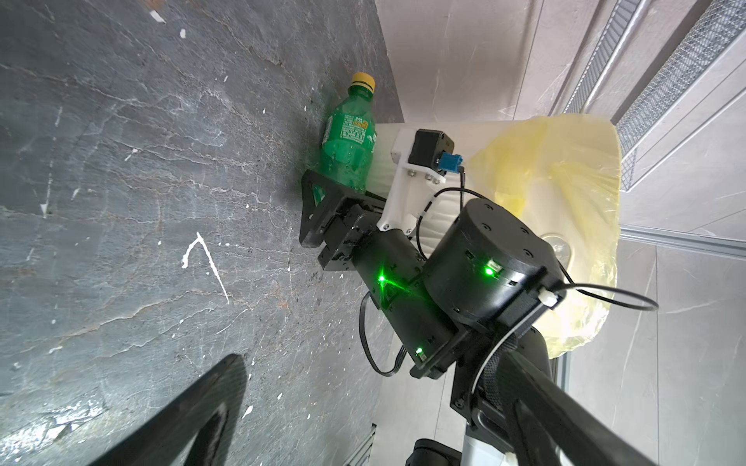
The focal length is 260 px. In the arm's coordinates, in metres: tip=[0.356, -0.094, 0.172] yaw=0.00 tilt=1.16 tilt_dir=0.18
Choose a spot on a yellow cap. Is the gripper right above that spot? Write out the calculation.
Yellow cap: pixel (363, 80)
Where the gripper would land: (119, 278)
Offset right in the picture ~ 0.249 m
Offset up in the picture ~ 0.134 m
Picture right, in the arm's axes = (cos(yaw), sin(yaw)) = (cos(0.00), sin(0.00)) = (1.000, 0.000)
Picture up, in the arm's axes = (-sin(yaw), cos(yaw)) = (0.000, 1.000)
Move = offset right * picture right + offset up * picture up = 0.249 * (1.000, 0.000) + 0.134 * (0.000, 1.000) = (0.249, 0.134) m
Goal = tip + move = (0.356, -0.094) + (0.249, 0.134) = (0.605, 0.040) m
Length of the move = sqrt(0.249**2 + 0.134**2) = 0.283 m
Lined up (within 0.02 m)? 0.283 >= 0.02, so no
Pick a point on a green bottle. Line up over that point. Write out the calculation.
Green bottle: pixel (348, 143)
Where the gripper would land: (119, 278)
Offset right in the picture ~ 0.193 m
Offset up in the picture ~ 0.067 m
Picture right, in the arm's axes = (cos(yaw), sin(yaw)) = (cos(0.00), sin(0.00)) = (1.000, 0.000)
Picture up, in the arm's axes = (-sin(yaw), cos(yaw)) = (0.000, 1.000)
Move = offset right * picture right + offset up * picture up = 0.193 * (1.000, 0.000) + 0.067 * (0.000, 1.000) = (0.193, 0.067) m
Goal = tip + move = (0.356, -0.094) + (0.193, 0.067) = (0.549, -0.027) m
Length of the move = sqrt(0.193**2 + 0.067**2) = 0.204 m
Lined up already (within 0.02 m)? 0.204 >= 0.02, so no
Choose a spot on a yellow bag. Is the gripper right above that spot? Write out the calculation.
Yellow bag: pixel (548, 169)
Where the gripper would land: (119, 278)
Offset right in the picture ~ 0.230 m
Offset up in the picture ~ 0.046 m
Picture right, in the arm's axes = (cos(yaw), sin(yaw)) = (cos(0.00), sin(0.00)) = (1.000, 0.000)
Picture up, in the arm's axes = (-sin(yaw), cos(yaw)) = (0.000, 1.000)
Move = offset right * picture right + offset up * picture up = 0.230 * (1.000, 0.000) + 0.046 * (0.000, 1.000) = (0.230, 0.046) m
Goal = tip + move = (0.356, -0.094) + (0.230, 0.046) = (0.586, -0.048) m
Length of the move = sqrt(0.230**2 + 0.046**2) = 0.235 m
Lined up (within 0.02 m)? 0.235 >= 0.02, so no
